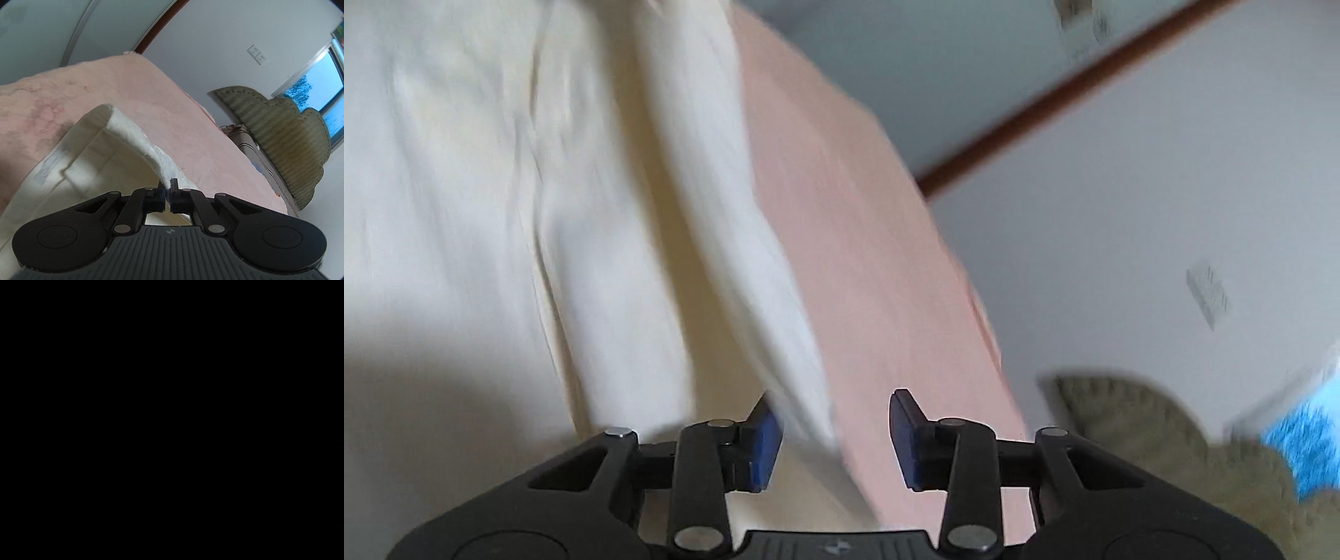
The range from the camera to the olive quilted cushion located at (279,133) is 1340mm.
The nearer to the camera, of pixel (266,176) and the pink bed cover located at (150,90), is the pink bed cover located at (150,90).
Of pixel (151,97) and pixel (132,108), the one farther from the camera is pixel (151,97).
